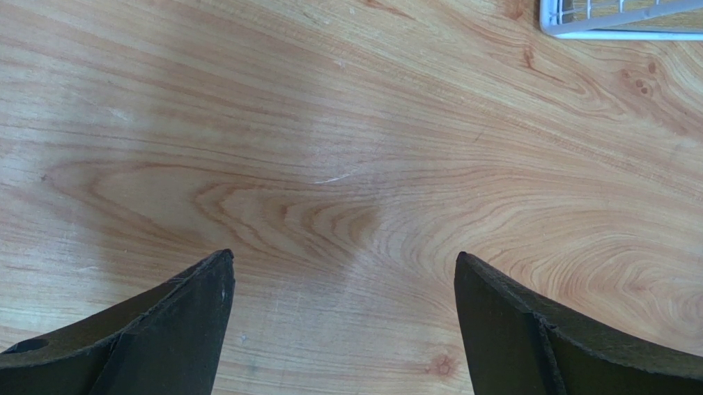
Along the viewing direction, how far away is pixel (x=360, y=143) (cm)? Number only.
17.2
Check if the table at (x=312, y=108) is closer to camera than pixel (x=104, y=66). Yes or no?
No.
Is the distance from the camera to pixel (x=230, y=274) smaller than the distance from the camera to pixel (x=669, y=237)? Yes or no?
Yes.
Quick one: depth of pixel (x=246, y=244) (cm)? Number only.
16.2
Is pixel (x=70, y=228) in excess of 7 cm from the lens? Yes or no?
Yes.
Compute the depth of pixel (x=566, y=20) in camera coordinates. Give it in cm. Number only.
18.9
